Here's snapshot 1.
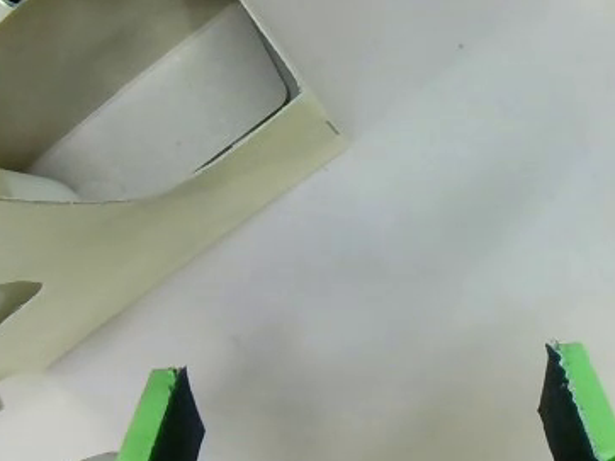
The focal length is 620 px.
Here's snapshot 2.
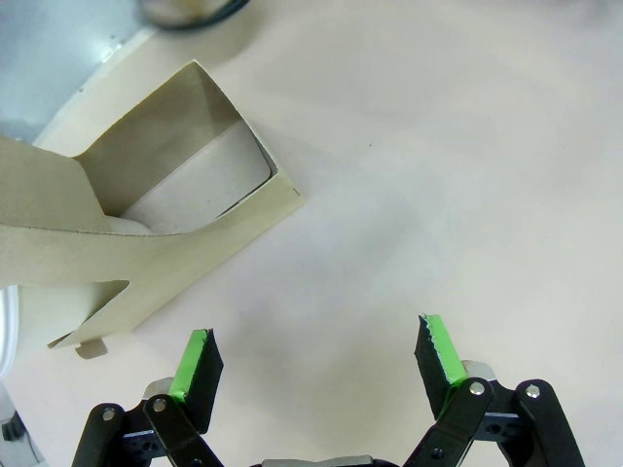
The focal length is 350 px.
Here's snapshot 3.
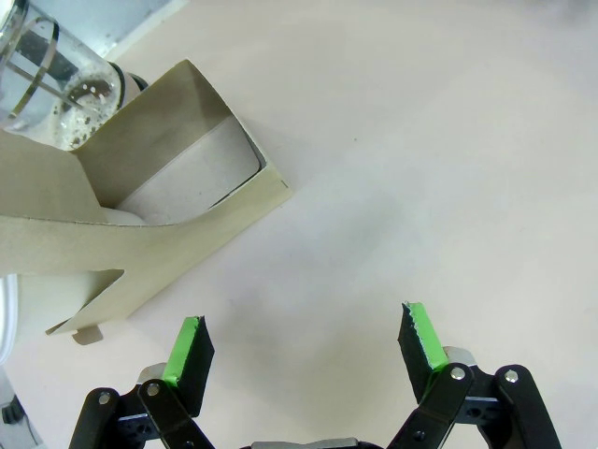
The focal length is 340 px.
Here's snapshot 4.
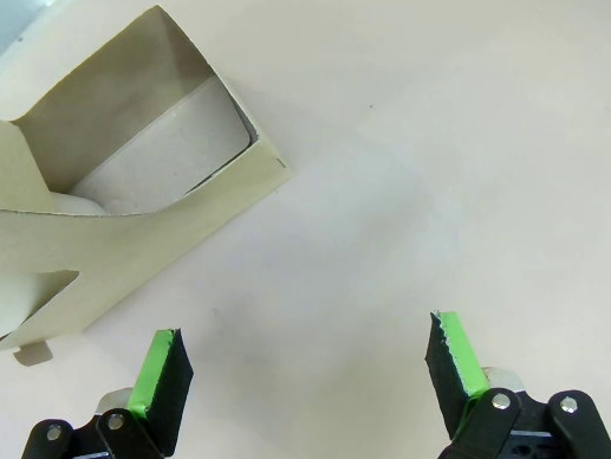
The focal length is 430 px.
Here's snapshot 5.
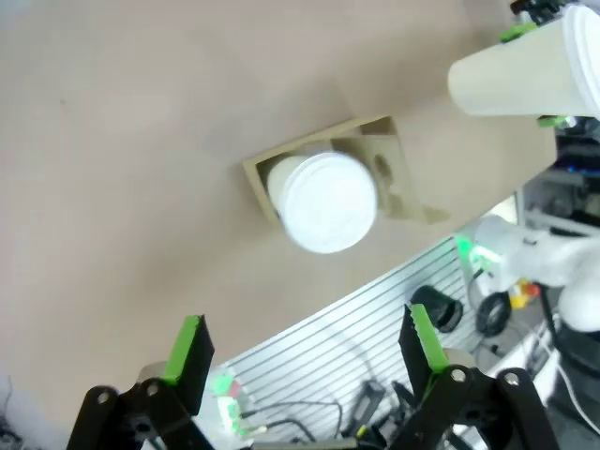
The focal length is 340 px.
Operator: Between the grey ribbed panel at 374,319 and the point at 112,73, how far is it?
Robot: About 0.69 m
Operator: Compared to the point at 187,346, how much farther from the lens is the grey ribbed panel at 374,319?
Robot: About 0.63 m
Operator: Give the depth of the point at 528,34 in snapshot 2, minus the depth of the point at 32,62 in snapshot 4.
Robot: -0.05 m
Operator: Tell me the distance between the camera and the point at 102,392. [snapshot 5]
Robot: About 0.08 m
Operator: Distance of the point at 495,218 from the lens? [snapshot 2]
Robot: About 0.23 m
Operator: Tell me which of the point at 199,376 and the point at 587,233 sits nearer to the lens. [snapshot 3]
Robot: The point at 199,376
